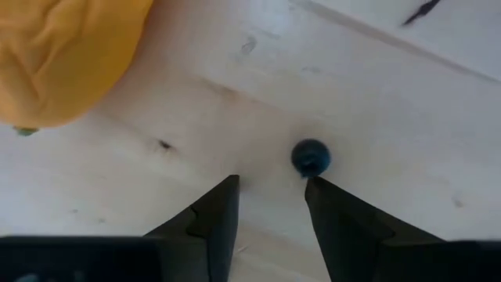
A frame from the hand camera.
Q1. Distance, please: fingertips to the small dark blue ball at pixel (310,157). (Unit: centimeters) A rough figure will do. Use a full sentence.
A1. Distance from the claw tips to the small dark blue ball at pixel (310,157) is estimated at 2 centimetres.

